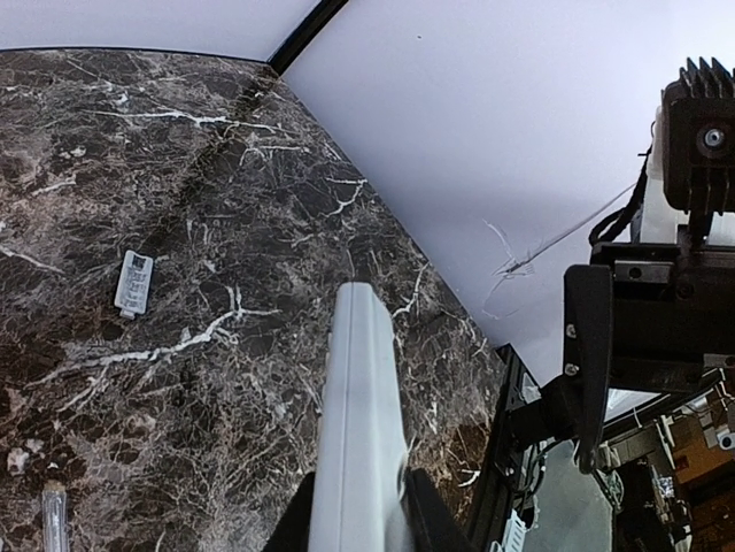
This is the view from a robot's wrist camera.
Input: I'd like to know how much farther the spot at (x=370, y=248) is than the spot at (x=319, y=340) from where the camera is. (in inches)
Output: The spot at (x=370, y=248) is 6.4 inches farther back.
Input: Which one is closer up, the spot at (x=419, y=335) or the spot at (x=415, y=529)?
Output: It's the spot at (x=415, y=529).
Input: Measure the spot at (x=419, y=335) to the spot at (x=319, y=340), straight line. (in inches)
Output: approx 7.1 inches
